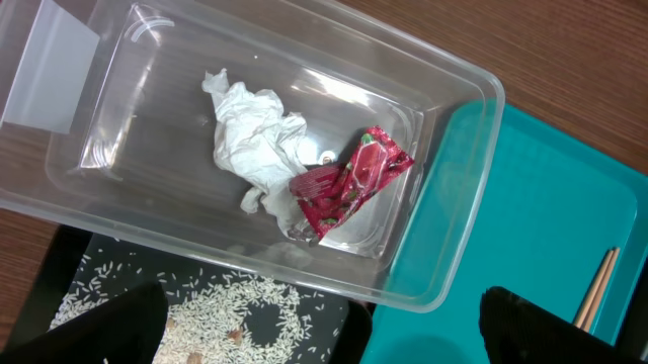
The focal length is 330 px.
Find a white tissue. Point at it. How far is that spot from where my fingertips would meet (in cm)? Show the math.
Where the fingertips would meet: pixel (322, 299), depth ≈ 9.5 cm
White tissue: pixel (257, 138), depth ≈ 26.1 cm
Forward = object depth - fingertip depth = 26.1 - 9.5 = 16.6 cm
Right of the fingertips ≈ -5.3 cm
Down from the fingertips ≈ -7.0 cm
Distance = √(forward² + right² + down²) = √(16.6² + (-5.3)² + (-7.0)²) = 18.8 cm
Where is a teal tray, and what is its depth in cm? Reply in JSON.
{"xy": [563, 211], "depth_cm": 38.5}
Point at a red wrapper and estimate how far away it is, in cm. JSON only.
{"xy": [334, 188], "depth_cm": 28.8}
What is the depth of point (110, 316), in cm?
7.1
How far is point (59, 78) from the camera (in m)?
0.23
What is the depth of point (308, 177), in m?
0.28
